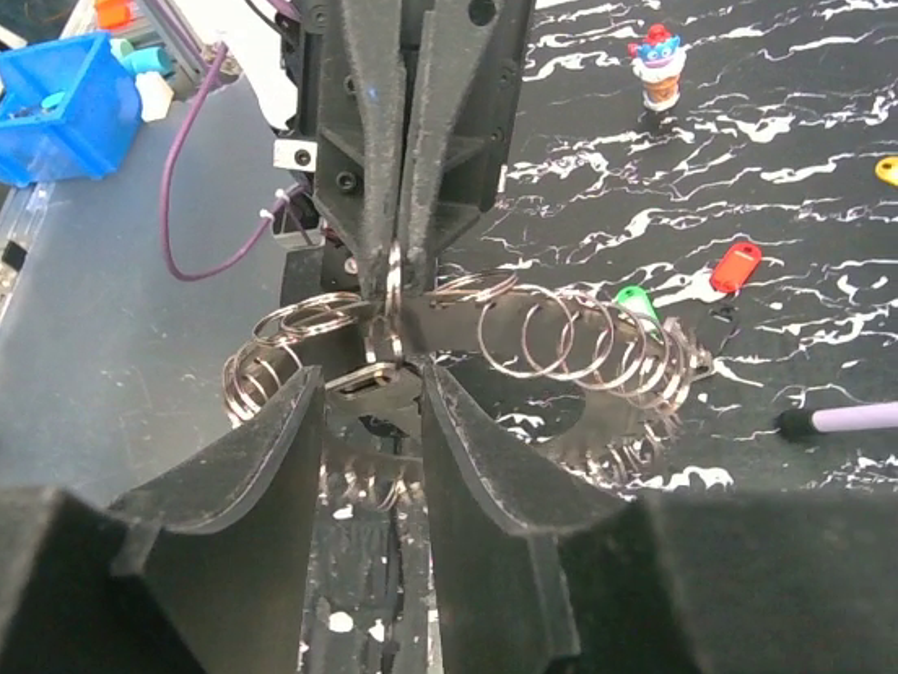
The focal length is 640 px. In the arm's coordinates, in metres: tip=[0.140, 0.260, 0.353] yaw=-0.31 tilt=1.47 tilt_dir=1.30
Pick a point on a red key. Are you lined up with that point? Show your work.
Red key: pixel (741, 261)
Going straight down, the gripper lands at: (371, 381)
Offset right in the picture ≈ 0.186 m
Offset up in the picture ≈ 0.230 m
Picture right, in the arm's axes = (cos(yaw), sin(yaw)) = (cos(-0.31), sin(-0.31)) = (0.952, -0.305)
Picture up, in the arm's axes = (-sin(yaw), cos(yaw)) = (0.305, 0.952)
Move = offset right × picture right + offset up × picture up = 0.186 × (0.952, -0.305) + 0.230 × (0.305, 0.952) = (0.247, 0.162) m
Target = tip + move = (0.140, 0.260) + (0.247, 0.162) = (0.387, 0.422) m
Distance to move = √(0.247² + 0.162²) = 0.295 m
Lined up (within 0.02 m)? 0.295 ≥ 0.02, so no
